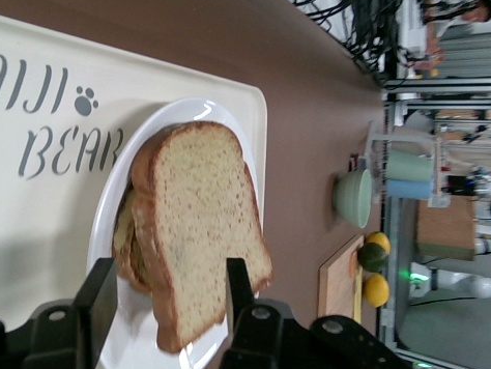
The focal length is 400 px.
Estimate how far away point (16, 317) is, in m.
0.223
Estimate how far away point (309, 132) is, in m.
0.669
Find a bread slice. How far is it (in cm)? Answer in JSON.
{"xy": [196, 217], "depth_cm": 27.4}
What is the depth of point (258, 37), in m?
0.488
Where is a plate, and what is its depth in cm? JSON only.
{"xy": [132, 350], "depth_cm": 30.5}
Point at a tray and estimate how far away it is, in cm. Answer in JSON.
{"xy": [21, 113], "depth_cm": 22.3}
